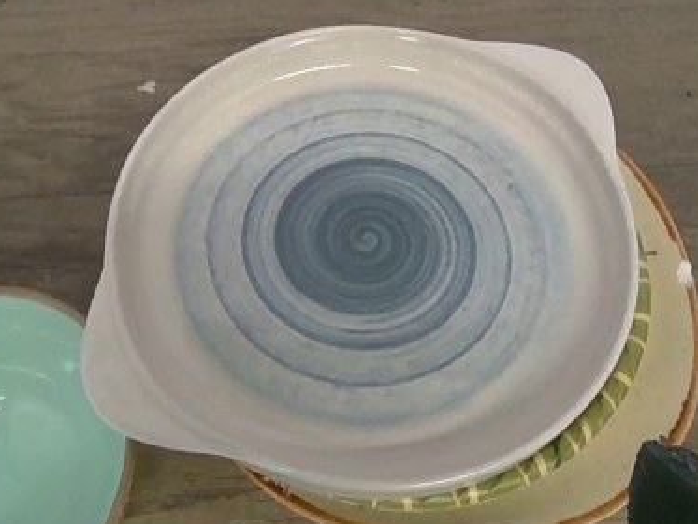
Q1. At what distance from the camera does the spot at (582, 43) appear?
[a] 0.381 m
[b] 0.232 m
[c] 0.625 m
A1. [a]

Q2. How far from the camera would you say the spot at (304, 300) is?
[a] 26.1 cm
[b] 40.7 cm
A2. [a]

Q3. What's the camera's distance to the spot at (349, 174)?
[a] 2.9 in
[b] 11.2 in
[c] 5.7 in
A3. [b]

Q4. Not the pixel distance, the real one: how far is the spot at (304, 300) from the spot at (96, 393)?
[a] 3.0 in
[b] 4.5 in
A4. [a]

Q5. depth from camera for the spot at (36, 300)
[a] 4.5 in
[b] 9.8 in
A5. [b]

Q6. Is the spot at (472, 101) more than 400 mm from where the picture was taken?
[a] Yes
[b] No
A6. [b]

